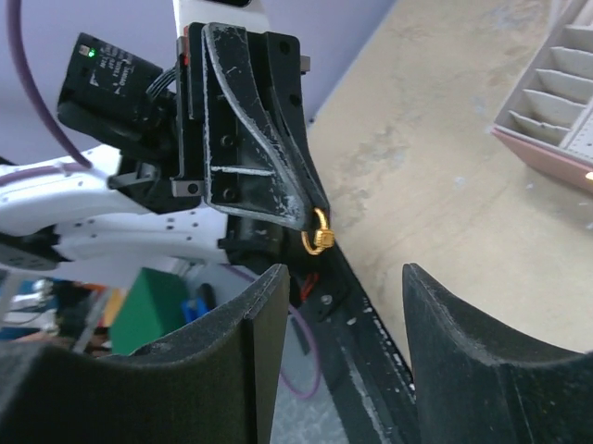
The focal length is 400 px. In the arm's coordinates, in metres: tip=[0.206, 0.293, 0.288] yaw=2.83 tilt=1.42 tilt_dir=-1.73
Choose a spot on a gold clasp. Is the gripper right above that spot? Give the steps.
Gold clasp: at (323, 233)
Going straight down, the gripper lands at: (589, 351)
Offset right in the picture ≈ -0.018 m
Offset up in the picture ≈ 0.023 m
Picture right, in the arm's axes = (cos(yaw), sin(yaw)) = (cos(2.83), sin(2.83)) = (-0.952, 0.307)
Picture up, in the arm's axes = (-sin(yaw), cos(yaw)) = (-0.307, -0.952)
Move = offset right × picture right + offset up × picture up = -0.018 × (-0.952, 0.307) + 0.023 × (-0.307, -0.952) = (0.010, -0.027) m
New position = tip + move = (0.206, 0.293) + (0.010, -0.027) = (0.216, 0.266) m
Distance to move = √(0.010² + (-0.027)²) = 0.029 m
Lined up (within 0.02 m)? 0.029 ≥ 0.02, so no
